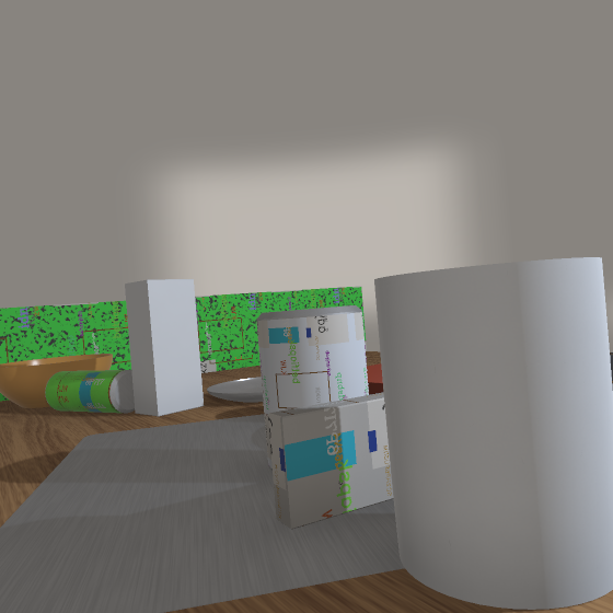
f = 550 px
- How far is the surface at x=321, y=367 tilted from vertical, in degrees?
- 0 deg
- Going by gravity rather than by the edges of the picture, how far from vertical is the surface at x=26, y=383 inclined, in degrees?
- 29 deg
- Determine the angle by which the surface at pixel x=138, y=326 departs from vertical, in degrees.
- 0 deg
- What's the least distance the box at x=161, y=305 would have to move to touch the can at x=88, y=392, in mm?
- 10 millimetres
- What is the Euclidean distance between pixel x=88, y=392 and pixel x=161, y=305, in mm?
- 148 millimetres
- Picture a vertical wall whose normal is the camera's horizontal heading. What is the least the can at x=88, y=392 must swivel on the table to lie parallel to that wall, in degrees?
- 31 deg
